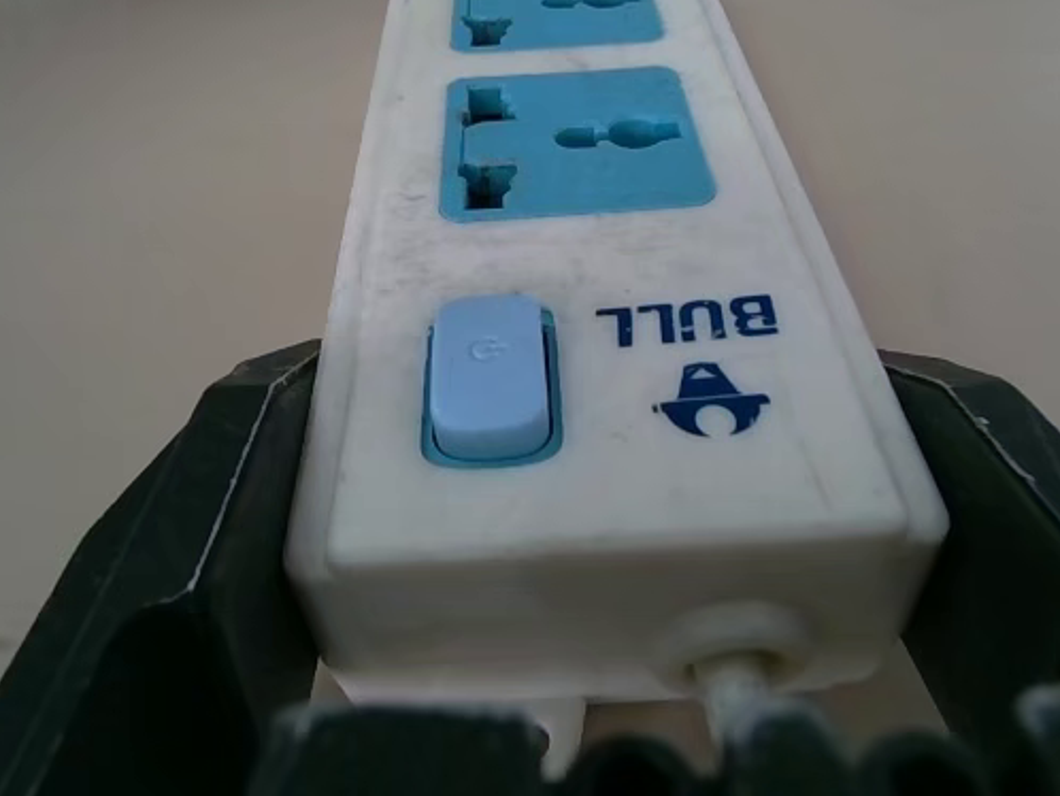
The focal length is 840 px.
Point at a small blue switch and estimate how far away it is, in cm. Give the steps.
Pixel: (486, 362)
Opposite edges: (431, 378), (548, 378)
Span in pixels = 548 - 431 = 117 px
Real span: about 1.0 cm
Distance = focal length * real span / span in pixels = 840 * 1.0 / 117 = 7.2 cm
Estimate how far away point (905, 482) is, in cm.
6.8
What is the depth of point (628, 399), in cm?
7.5
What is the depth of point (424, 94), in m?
0.118
